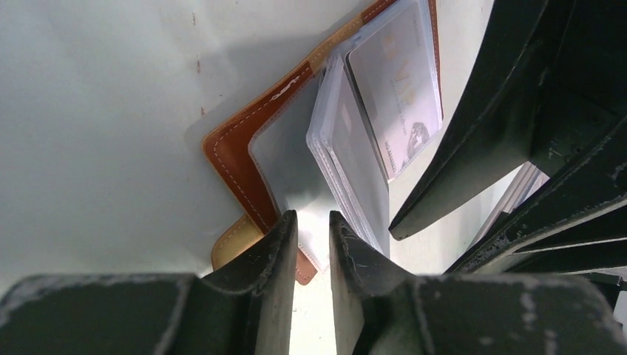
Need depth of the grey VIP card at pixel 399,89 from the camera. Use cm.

18.0 cm

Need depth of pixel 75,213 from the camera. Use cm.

9.4 cm

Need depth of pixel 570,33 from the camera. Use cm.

10.7 cm

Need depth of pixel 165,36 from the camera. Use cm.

9.8 cm

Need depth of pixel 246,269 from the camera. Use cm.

8.0 cm

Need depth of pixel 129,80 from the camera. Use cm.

9.5 cm

